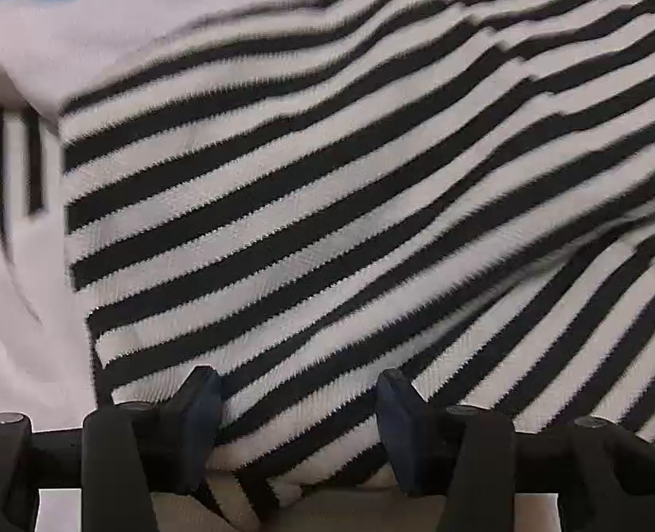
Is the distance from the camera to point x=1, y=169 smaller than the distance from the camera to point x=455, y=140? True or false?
false
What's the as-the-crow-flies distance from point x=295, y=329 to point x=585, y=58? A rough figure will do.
That's roughly 5 in.
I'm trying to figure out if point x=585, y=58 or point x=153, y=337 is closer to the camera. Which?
Point x=153, y=337 is in front.
